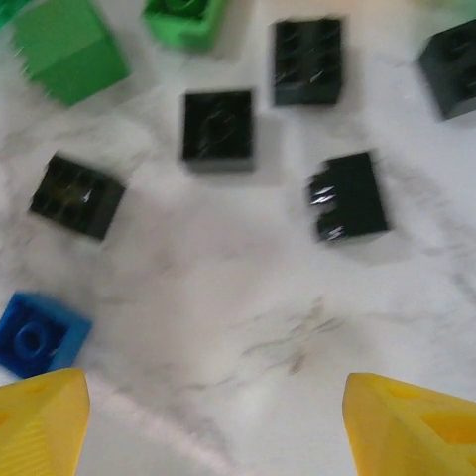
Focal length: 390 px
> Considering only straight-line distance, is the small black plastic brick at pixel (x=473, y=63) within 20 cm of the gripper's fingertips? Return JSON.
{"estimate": true}
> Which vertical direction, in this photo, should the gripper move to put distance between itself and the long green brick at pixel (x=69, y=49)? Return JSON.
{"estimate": "down"}
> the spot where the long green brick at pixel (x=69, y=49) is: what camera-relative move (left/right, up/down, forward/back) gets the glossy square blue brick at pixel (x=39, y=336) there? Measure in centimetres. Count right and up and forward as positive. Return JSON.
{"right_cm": 2, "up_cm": 13, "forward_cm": 0}
